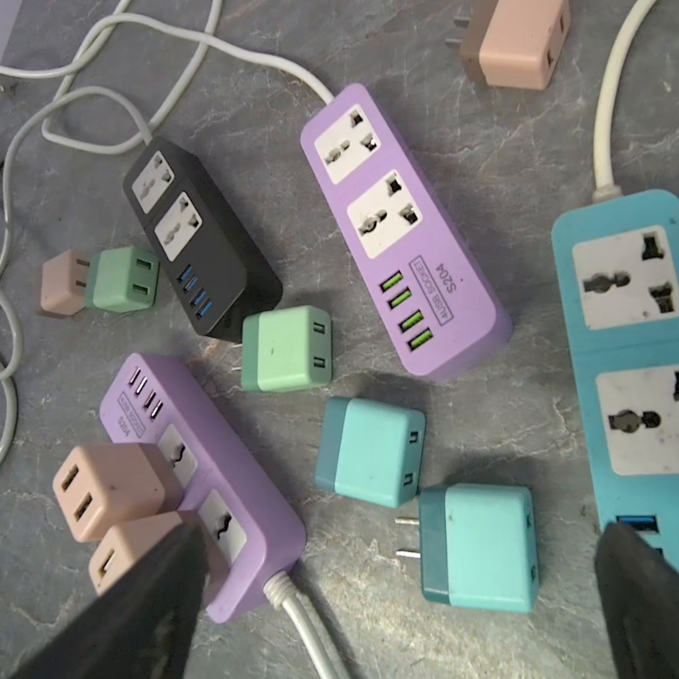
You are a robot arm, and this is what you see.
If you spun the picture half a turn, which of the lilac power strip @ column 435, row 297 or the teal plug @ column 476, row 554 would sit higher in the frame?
The teal plug

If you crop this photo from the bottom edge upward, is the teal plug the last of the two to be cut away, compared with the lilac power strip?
No

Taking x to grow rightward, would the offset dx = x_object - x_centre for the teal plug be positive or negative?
Positive

